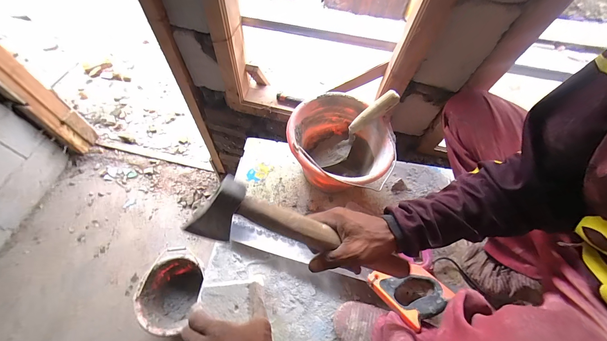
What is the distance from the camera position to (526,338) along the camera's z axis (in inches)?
5.87

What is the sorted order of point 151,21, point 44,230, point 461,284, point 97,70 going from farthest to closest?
1. point 97,70
2. point 44,230
3. point 151,21
4. point 461,284

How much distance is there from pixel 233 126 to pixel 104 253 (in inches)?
40.47

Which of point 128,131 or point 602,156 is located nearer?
point 602,156

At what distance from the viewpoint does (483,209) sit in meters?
0.323

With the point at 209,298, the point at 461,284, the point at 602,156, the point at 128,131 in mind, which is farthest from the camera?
the point at 128,131

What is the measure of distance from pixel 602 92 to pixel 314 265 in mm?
345

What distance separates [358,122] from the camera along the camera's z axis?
1.995ft

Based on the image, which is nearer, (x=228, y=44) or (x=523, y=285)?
(x=523, y=285)

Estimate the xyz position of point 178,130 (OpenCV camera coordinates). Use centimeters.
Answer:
(-80.5, -25.9, 165.7)

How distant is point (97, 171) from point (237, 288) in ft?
5.384

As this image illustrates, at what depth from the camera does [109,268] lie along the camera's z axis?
50.68 inches

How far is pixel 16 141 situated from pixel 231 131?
115.9 centimetres

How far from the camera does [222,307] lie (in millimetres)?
362

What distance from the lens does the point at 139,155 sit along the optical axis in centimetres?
155.9

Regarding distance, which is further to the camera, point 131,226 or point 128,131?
point 128,131

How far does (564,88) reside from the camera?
291 millimetres

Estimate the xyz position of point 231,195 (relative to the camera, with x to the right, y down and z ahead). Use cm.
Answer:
(-7.4, 2.6, 26.2)

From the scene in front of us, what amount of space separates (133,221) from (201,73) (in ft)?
3.422

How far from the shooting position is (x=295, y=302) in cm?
54.9

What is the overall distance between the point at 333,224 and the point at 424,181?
48.9 cm

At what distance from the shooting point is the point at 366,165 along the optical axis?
696 mm

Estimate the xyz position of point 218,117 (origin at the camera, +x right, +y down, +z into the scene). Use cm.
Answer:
(-31.9, -19.9, 95.7)
